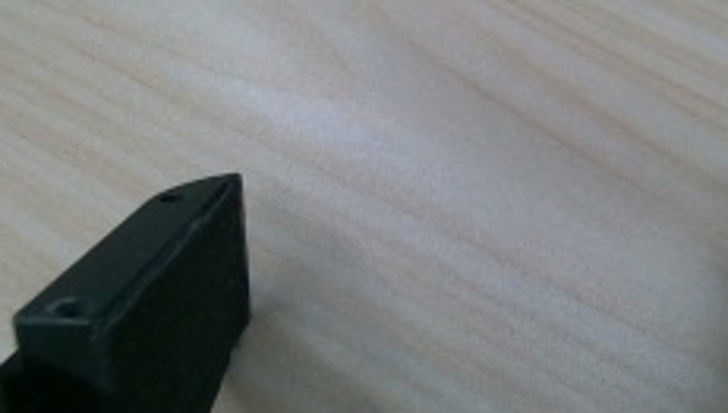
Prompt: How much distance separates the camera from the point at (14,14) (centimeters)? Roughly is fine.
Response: Close to 14 cm.

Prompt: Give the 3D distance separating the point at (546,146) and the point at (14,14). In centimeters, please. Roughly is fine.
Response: Around 11 cm.

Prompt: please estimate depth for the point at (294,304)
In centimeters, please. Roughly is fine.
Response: Estimated at 11 cm.

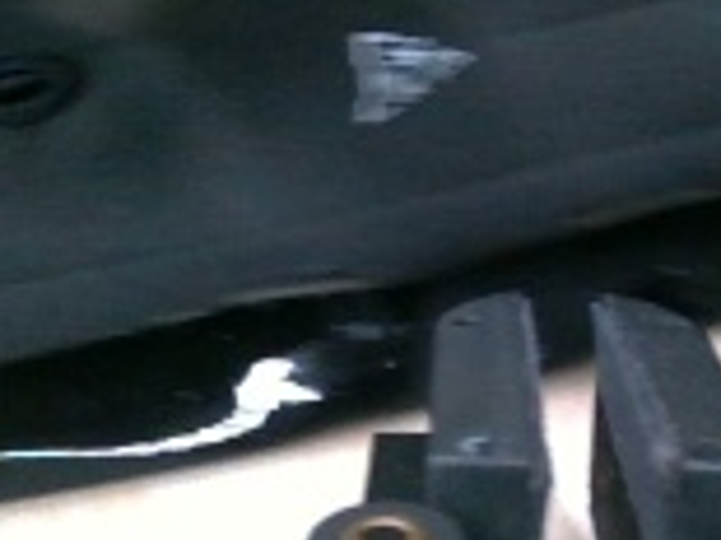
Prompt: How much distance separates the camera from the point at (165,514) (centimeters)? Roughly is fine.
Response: Close to 12 cm.

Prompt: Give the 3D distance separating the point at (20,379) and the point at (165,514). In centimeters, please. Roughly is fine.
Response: Around 2 cm.

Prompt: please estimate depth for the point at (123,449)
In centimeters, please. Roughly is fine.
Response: Estimated at 12 cm.

